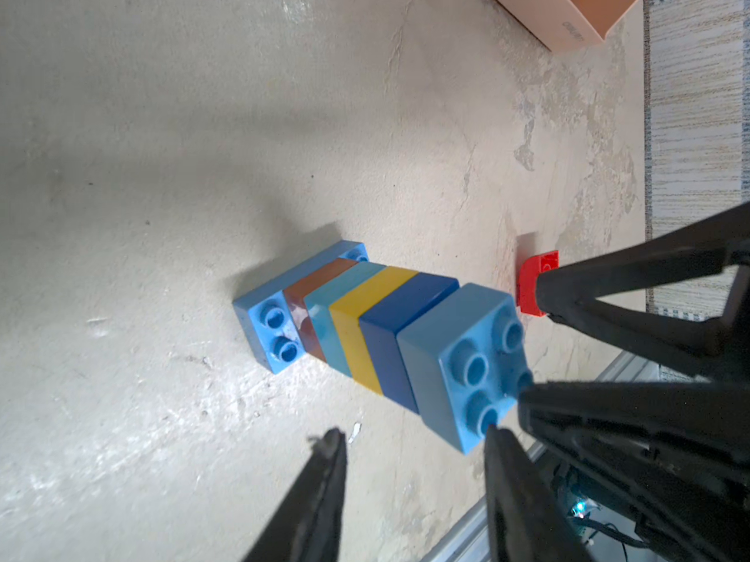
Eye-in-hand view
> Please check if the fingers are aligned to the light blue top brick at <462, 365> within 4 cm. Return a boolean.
True
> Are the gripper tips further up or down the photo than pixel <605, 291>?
Down.
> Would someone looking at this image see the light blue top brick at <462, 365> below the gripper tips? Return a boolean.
False.
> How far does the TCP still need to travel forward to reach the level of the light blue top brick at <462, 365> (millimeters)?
Approx. 13 mm.
